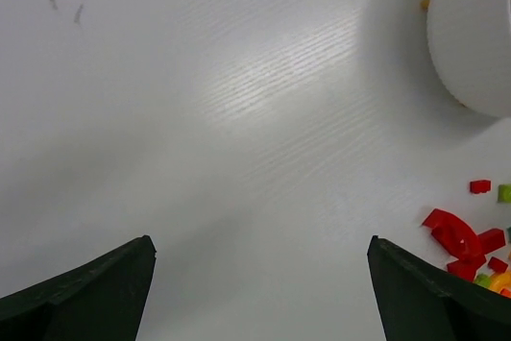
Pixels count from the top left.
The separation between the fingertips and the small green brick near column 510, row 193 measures 0.295 m.
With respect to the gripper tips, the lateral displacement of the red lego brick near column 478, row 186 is 0.190 m right.
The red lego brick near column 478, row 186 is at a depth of 0.337 m.
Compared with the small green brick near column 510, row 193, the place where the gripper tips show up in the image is lower.
